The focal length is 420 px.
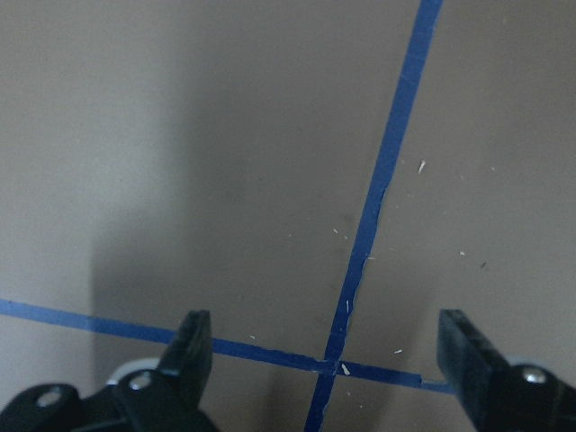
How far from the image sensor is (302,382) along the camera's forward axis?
0.817ft

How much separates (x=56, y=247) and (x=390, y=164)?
0.18 meters

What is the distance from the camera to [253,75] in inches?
7.85

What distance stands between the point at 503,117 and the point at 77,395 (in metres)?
0.20

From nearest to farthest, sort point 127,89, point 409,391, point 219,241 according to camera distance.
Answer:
point 127,89 → point 219,241 → point 409,391

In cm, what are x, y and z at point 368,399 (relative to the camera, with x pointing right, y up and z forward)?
(4.4, -11.0, 25.2)

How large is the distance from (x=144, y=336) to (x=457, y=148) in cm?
19.8

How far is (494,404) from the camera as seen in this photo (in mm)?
81

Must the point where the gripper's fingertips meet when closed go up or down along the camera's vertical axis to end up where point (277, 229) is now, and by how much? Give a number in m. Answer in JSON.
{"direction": "up", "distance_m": 0.031}

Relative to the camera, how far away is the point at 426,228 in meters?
0.22

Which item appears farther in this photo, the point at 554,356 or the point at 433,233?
the point at 554,356

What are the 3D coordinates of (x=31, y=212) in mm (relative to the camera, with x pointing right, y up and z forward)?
(-138, 1, 221)

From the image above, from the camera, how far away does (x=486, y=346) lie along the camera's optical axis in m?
0.12

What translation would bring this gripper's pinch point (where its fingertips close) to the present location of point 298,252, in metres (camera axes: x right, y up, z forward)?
(-0.010, 0.019, 0.066)

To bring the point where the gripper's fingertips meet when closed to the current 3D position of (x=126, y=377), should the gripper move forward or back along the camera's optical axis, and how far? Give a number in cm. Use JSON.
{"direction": "back", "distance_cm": 5.8}

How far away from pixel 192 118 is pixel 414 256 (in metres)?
0.14

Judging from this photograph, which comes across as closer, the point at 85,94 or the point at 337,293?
the point at 85,94

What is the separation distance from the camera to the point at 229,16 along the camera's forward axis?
7.57 inches

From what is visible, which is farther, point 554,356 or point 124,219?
point 554,356

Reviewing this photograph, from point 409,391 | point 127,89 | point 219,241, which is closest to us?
point 127,89

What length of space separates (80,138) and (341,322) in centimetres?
16.8

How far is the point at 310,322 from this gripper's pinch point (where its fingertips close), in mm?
81

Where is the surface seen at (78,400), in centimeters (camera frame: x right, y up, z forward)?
(-5.0, -4.3, 9.6)

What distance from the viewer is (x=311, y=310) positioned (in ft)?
0.77

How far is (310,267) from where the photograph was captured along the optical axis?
22.7cm

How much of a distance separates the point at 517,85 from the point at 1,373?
326 millimetres

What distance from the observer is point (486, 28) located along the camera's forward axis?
0.19m
